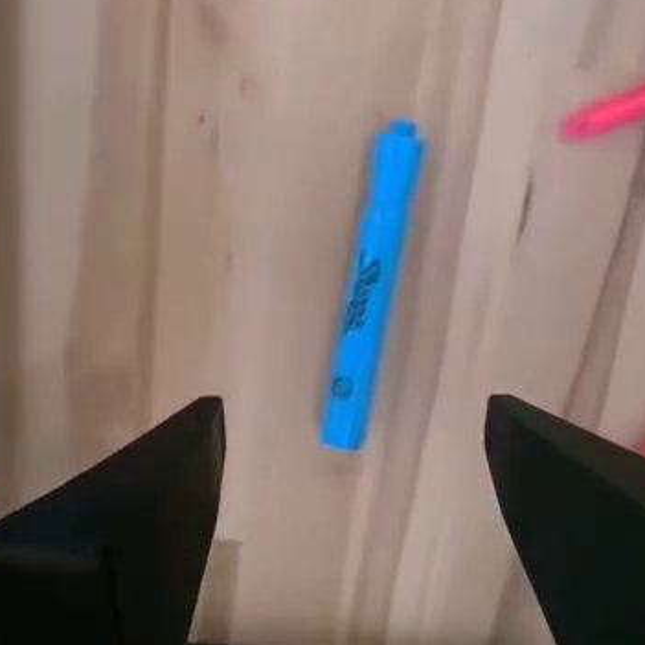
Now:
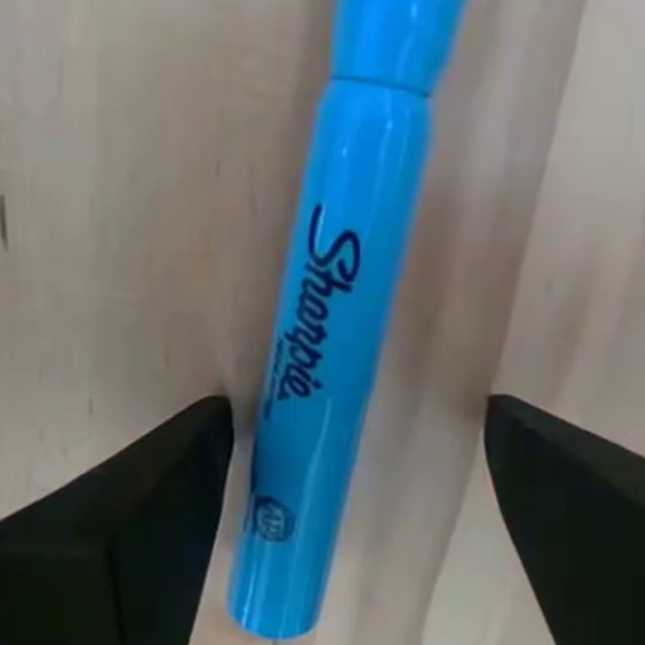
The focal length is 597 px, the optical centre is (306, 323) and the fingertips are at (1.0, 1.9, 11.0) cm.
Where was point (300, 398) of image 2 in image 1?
[355, 330]
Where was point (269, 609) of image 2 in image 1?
[338, 433]
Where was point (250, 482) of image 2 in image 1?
[331, 368]
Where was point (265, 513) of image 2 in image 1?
[338, 384]
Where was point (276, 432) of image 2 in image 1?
[344, 346]
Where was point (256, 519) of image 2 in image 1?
[333, 387]
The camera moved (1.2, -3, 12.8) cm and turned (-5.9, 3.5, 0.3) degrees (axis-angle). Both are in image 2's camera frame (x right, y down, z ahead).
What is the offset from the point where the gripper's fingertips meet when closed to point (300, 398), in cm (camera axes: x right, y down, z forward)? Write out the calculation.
Same point in image 1: (355, 330)
Lens distortion: small
Corrected for the turn = (355, 330) rotated by (5.9, -3.5, -0.3) degrees = (318, 268)
Parallax in y = 268 - 398 = -130 px
Pixels from centre = 268 - 323 = -55 px
Depth = (focal length * move down - pixels from centre * move ahead) / parallax = (597 * (-3) - (-55) * 12.8) / (-130) = (-1791 - (-704)) / (-130) = -1087 / (-130) = 8.4 cm
Right of the camera = (x - centre x) * depth / focal length = (300 - 306) * 8.4 / 597 = -0.1 cm
Down from the camera = (y - centre y) * depth / focal length = (398 - 323) * 8.4 / 597 = 1.1 cm
From the fingertips = (right, down, depth) - fingertips = (-0.1, 1.1, 8.4) - (1.0, 1.9, 11.0) = (-1.1, -0.8, -2.6) cm
Would the fingertips close on that exact spot? maybe
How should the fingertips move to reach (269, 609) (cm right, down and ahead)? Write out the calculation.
Same point in image 1: (338, 433)
Lens distortion: small
Corrected for the turn = (338, 433) rotated by (5.9, -3.5, -0.3) degrees = (302, 370)
Parallax in y = 370 - 609 = -239 px
Pixels from centre = 370 - 323 = 47 px
Depth = (focal length * move down - pixels from centre * move ahead) / parallax = (597 * (-3) - 47 * 12.8) / (-239) = (-1791 - 601.6) / (-239) = -2392.6 / (-239) = 10.0 cm
Right of the camera = (x - centre x) * depth / focal length = (269 - 306) * 10.0 / 597 = -0.6 cm
Down from the camera = (y - centre y) * depth / focal length = (609 - 323) * 10.0 / 597 = 4.8 cm
From the fingertips = (right, down, depth) - fingertips = (-0.6, 4.8, 10.0) - (1.0, 1.9, 11.0) = (-1.6, 2.9, -1.0) cm
Would the fingertips close on that exact spot? no
